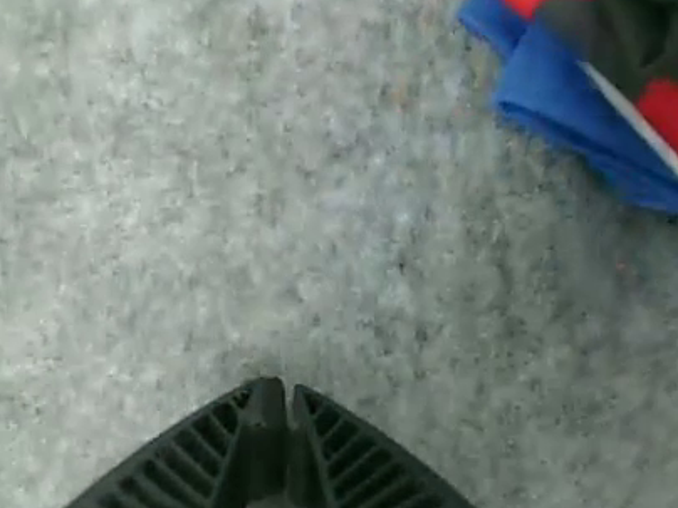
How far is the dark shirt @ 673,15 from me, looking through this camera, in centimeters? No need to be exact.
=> 10cm
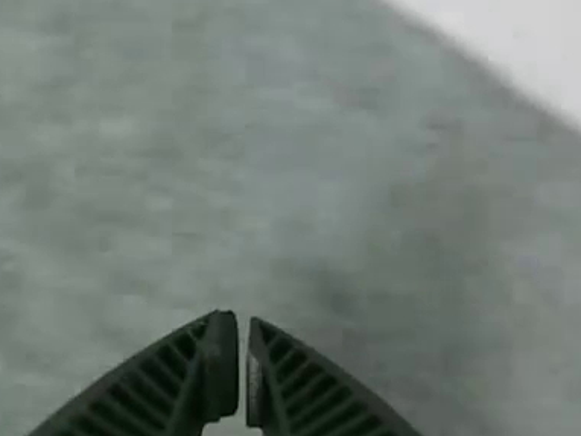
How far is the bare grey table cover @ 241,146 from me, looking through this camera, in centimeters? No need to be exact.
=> 25cm
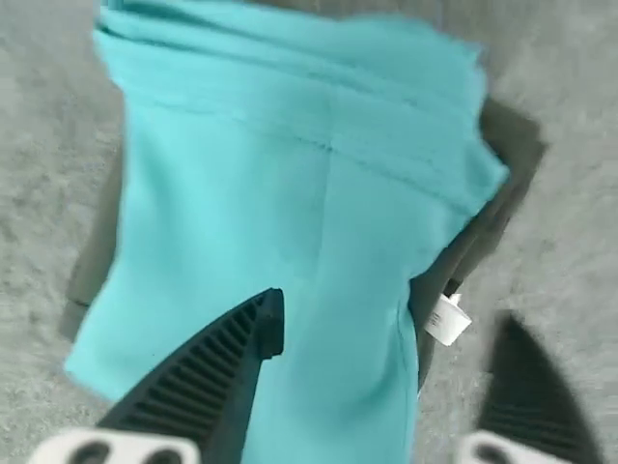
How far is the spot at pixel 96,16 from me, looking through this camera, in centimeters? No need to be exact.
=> 22cm
